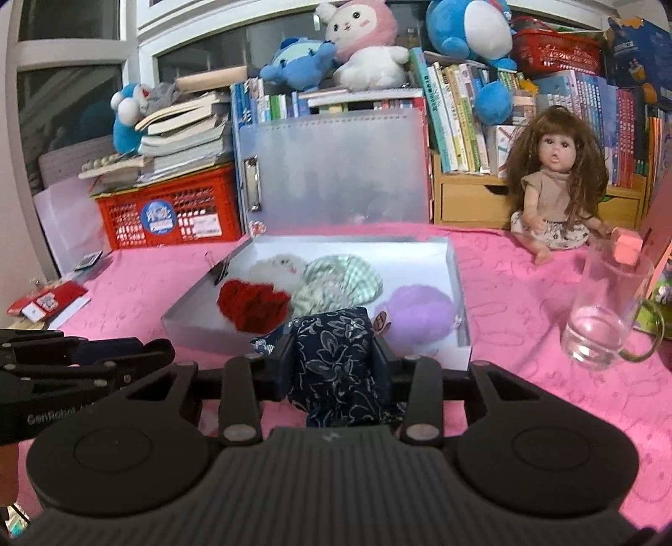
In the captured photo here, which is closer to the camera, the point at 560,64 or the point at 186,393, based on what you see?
the point at 186,393

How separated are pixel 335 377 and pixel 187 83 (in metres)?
0.627

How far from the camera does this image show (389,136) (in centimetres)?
48.5

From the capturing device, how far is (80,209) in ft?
1.786

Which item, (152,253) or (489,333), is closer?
(489,333)

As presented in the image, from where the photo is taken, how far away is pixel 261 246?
482 millimetres

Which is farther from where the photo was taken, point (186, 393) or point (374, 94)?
point (374, 94)

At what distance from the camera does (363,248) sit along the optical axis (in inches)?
17.39

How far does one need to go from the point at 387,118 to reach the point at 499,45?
30.5 cm

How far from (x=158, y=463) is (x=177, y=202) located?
0.624 metres

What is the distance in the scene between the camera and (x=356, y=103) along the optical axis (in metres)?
0.510

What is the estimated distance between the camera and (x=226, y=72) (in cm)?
48.8

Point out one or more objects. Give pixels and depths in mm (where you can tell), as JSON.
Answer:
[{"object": "navy floral pouch", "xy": [336, 366], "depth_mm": 126}, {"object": "white box", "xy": [452, 269]}]

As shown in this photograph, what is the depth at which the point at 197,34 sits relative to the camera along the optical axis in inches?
23.94

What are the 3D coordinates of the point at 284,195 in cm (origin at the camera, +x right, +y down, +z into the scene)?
(-8.3, -12.6, 53.9)

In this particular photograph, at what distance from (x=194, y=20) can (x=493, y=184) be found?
0.842 meters

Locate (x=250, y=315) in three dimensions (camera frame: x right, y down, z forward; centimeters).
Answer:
(-7.7, 4.5, 28.9)

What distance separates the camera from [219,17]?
580 mm
